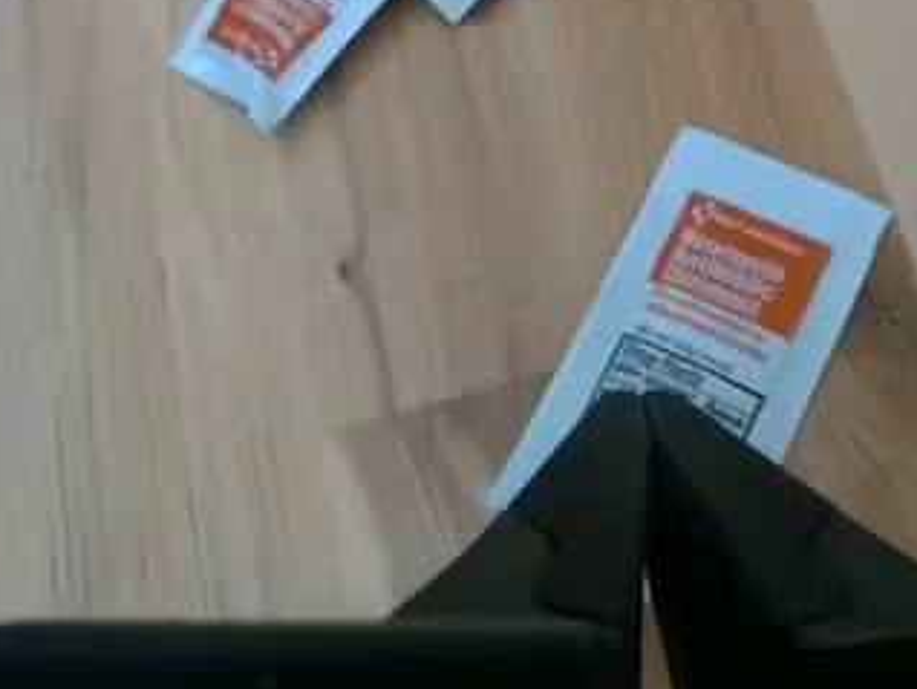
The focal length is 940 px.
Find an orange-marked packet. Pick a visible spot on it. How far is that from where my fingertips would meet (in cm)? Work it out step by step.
Where the fingertips would meet: at (646, 440), depth ≈ 11.0 cm
Orange-marked packet: at (742, 263), depth ≈ 12.8 cm
Ahead = object depth - fingertip depth = 12.8 - 11.0 = 1.8 cm
Right of the fingertips ≈ 1.5 cm
Down from the fingertips ≈ -2.1 cm
Straight-line distance = √(ahead² + right² + down²) = √(1.8² + 1.5² + (-2.1)²) = 3.1 cm
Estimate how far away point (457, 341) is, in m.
0.133
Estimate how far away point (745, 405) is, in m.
0.123
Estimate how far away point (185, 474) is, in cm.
13.4
